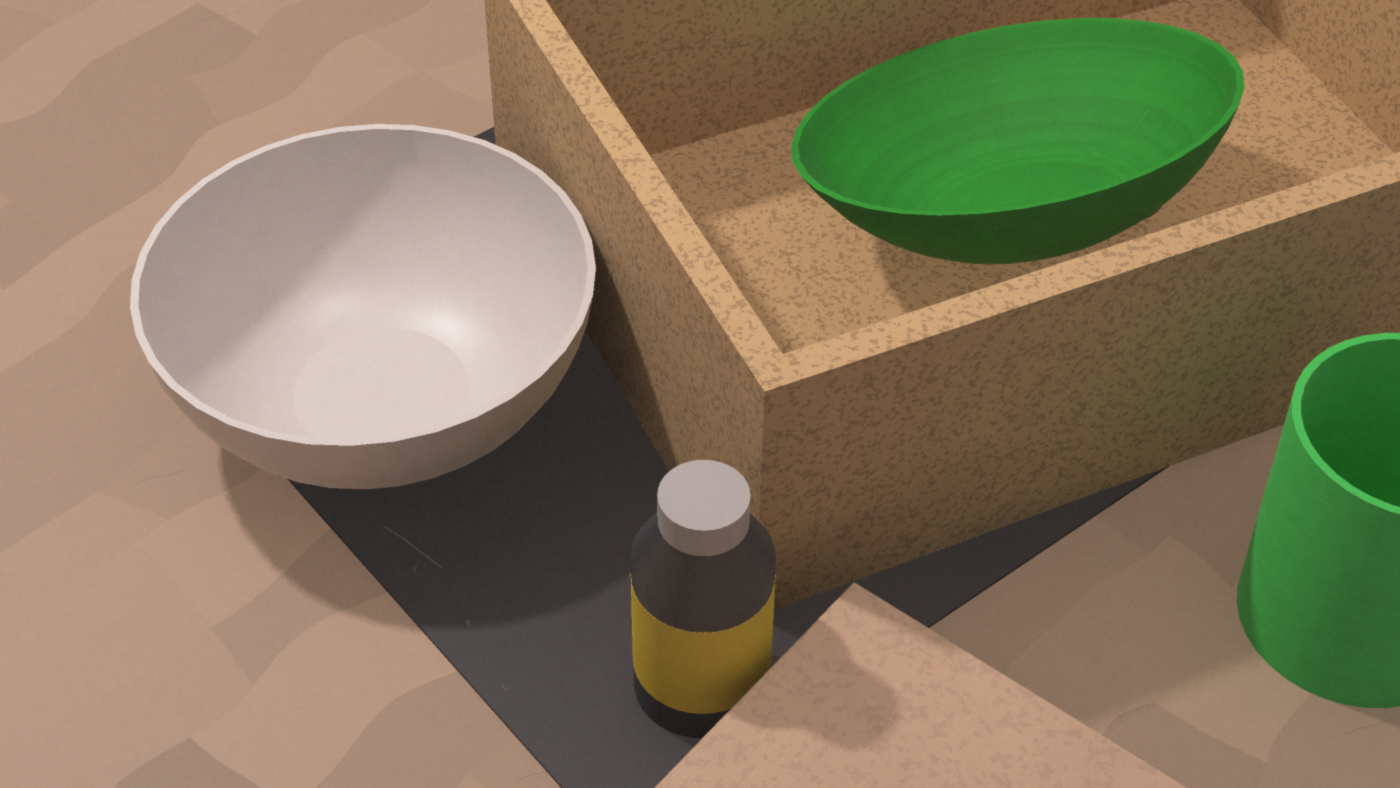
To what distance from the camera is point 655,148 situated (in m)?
0.991

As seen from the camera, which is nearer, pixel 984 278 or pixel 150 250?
pixel 150 250

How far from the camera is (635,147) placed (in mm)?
817

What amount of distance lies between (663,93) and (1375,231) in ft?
1.014

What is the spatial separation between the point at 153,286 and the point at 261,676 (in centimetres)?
15.9

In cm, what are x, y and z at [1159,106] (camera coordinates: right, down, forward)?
(19.1, -11.9, 93.6)

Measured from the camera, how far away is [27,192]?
0.980 metres

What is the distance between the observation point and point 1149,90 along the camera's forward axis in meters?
0.943

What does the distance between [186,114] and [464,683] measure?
34.6 centimetres

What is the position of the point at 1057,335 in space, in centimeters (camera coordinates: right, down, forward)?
(12.4, -2.0, 78.3)

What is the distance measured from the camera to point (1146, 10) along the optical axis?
106.6 cm

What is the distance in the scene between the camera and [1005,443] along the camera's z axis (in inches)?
32.08

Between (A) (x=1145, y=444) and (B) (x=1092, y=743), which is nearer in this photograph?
(B) (x=1092, y=743)

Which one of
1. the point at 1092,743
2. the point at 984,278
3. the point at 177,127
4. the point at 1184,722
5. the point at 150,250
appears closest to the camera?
the point at 1092,743

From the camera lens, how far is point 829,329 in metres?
0.919

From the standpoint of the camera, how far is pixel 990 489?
0.831m

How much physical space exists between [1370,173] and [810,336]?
0.230 m
